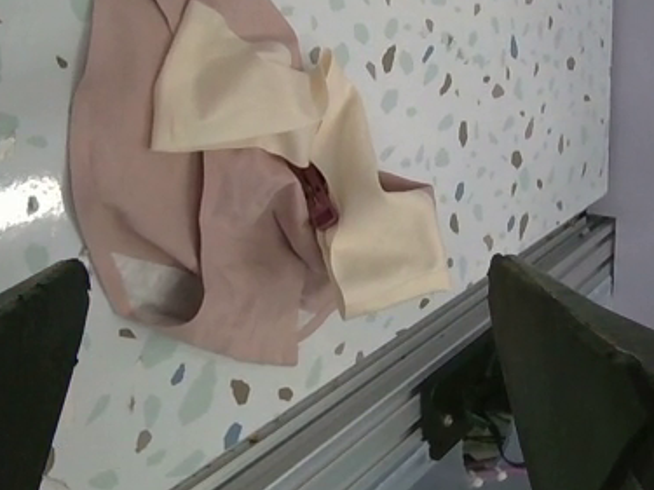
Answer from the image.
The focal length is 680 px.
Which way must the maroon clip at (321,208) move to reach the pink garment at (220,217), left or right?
Left
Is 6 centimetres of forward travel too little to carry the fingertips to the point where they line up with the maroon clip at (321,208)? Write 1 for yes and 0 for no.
1
